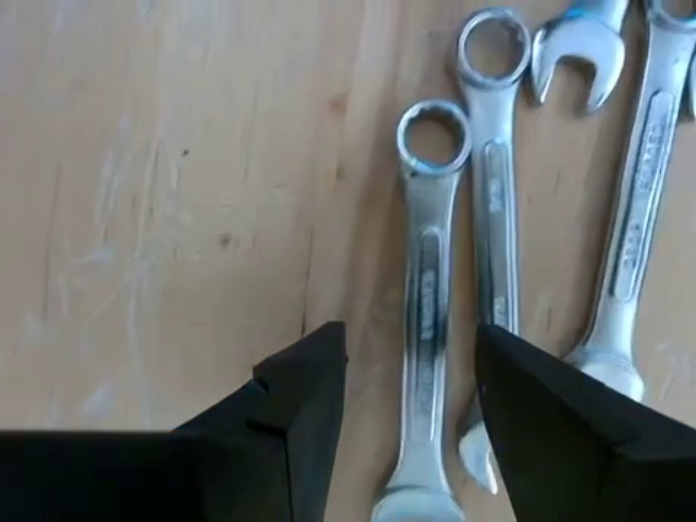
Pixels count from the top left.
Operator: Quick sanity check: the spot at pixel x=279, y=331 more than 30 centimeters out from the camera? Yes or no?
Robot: no
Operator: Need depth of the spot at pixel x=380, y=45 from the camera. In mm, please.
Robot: 110 millimeters.
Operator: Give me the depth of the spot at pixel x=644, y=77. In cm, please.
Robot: I'd say 11.0 centimeters.
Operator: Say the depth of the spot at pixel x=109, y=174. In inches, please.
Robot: The spot at pixel x=109, y=174 sits about 4.4 inches away.
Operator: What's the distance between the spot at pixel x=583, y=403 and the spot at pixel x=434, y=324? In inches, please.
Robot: Around 2.0 inches.
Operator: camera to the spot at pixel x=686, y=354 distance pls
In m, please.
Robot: Roughly 0.121 meters.
